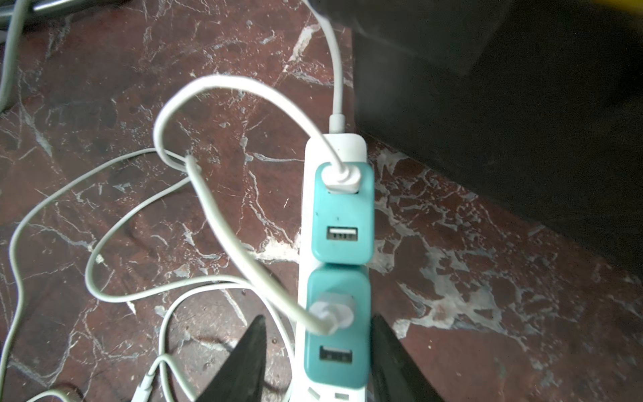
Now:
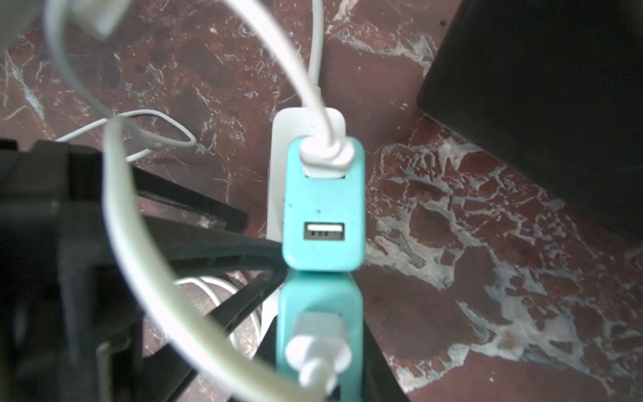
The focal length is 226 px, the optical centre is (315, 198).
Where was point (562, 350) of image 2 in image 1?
[485, 316]
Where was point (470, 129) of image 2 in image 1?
[393, 141]
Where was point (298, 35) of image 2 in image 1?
[262, 74]
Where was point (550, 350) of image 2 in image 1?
[475, 317]
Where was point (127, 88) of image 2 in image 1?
[122, 126]
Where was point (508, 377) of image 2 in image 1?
[442, 343]
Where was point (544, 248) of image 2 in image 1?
[465, 233]
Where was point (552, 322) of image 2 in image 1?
[475, 293]
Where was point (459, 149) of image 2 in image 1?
[393, 157]
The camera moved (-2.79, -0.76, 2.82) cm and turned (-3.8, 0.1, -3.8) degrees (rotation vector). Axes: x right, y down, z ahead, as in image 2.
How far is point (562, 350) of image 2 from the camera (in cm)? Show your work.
Same point in image 1: (485, 316)
Lens distortion: small, but non-square pixels can throw off triangulation
Estimated depth: about 11.8 cm
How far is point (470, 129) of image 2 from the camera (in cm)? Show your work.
Same point in image 1: (393, 141)
Lens distortion: small
Corrected for the turn = (393, 141) rotated by (3.8, -0.1, 3.8) degrees = (398, 130)
Shift in x = 398 - 470 = -72 px
Pixels from centre = 398 - 315 = 83 px
Depth = (focal length * move right - pixels from centre * move ahead) / shift = (226 * (-2.79) - 83 * 2.82) / (-72) = (-630.54 - 234.06) / (-72) = -864.6 / (-72) = 12.0 cm
